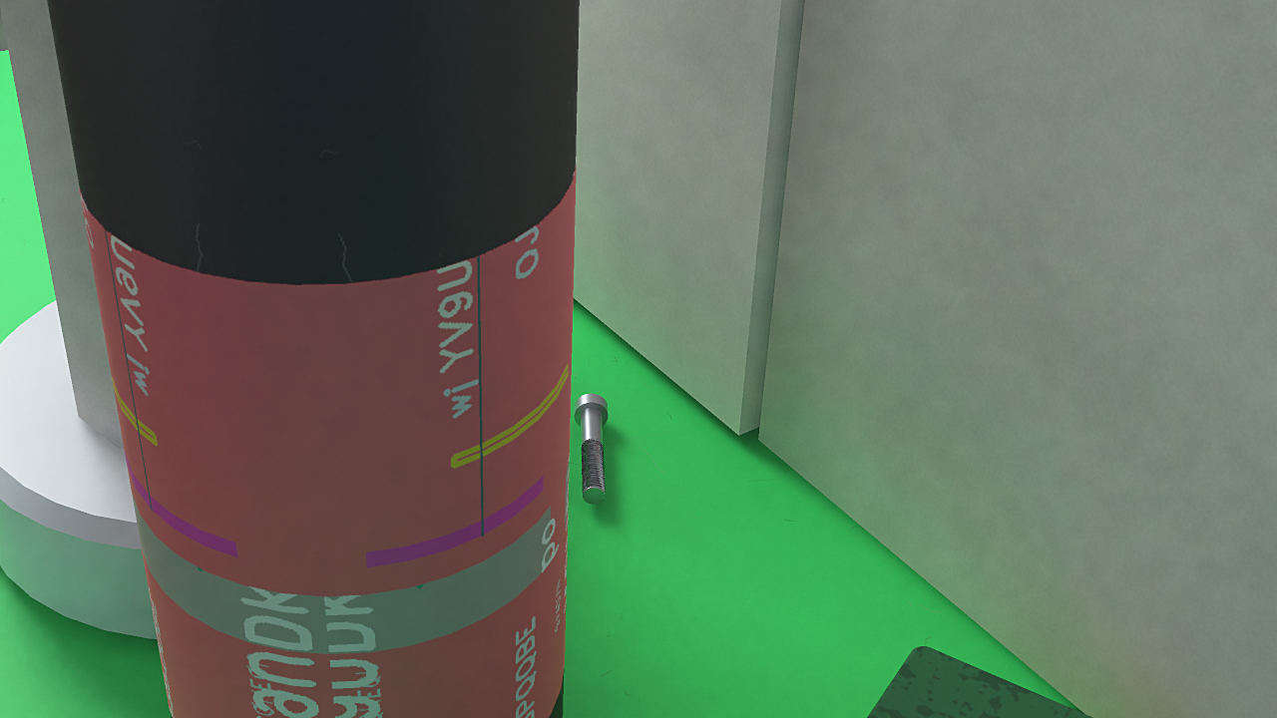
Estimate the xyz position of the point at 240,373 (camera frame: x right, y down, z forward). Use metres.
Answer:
(-0.057, 0.002, 0.232)

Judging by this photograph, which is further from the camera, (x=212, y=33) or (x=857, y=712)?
(x=857, y=712)

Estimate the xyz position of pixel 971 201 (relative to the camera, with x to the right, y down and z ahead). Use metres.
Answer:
(0.071, -0.034, 0.346)

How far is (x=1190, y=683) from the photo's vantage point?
0.335 m

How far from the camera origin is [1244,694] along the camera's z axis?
323 millimetres

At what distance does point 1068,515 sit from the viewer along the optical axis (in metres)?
0.350

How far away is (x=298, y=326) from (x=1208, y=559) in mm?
191

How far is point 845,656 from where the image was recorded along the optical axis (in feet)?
1.241

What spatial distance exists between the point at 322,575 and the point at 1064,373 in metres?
0.166

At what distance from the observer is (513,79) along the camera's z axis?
0.723 ft

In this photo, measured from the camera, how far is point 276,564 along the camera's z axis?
0.252 m

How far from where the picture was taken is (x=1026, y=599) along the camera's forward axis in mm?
370

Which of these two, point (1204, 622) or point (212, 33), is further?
point (1204, 622)

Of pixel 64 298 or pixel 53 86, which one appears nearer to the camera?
pixel 53 86

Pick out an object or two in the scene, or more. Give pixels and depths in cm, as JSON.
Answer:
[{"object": "bolt", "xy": [592, 445], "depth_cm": 42.9}]

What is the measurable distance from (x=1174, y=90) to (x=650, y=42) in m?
0.160

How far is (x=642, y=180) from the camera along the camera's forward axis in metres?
0.442

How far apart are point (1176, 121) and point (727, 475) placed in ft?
0.568
